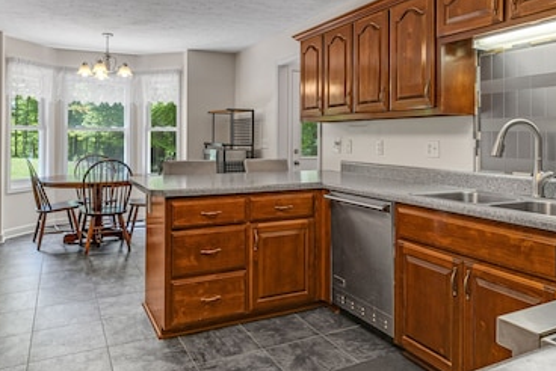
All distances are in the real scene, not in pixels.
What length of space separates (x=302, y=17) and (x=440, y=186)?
230 centimetres

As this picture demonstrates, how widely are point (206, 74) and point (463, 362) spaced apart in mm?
4784

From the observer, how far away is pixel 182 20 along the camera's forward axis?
4.36 m

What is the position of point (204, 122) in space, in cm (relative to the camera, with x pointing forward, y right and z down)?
(600, -100, -86)

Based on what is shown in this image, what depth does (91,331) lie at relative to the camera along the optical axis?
277 cm

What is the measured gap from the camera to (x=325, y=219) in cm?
302

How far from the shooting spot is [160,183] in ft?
9.43

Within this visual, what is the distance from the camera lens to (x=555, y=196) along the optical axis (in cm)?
232

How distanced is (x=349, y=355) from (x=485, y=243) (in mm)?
975

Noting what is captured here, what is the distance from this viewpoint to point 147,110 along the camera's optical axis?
6264mm

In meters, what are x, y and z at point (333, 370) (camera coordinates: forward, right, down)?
(2.36, 0.27, 0.91)

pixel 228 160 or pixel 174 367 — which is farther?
pixel 228 160

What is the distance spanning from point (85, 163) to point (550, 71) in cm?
545

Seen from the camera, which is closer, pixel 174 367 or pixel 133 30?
pixel 174 367

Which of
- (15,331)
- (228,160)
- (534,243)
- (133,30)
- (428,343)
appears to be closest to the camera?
(534,243)

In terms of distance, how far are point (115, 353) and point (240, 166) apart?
10.8 feet

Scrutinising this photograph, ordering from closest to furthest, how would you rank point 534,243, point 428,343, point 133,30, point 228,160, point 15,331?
1. point 534,243
2. point 428,343
3. point 15,331
4. point 133,30
5. point 228,160

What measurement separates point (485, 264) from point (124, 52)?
211 inches

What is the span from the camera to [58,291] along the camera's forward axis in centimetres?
345

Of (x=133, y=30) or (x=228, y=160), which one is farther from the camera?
(x=228, y=160)

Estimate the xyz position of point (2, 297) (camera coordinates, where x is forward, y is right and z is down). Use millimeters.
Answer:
(3292, -2018, 810)

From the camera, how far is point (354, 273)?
2.82 m

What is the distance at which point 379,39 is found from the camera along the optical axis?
2.98 metres
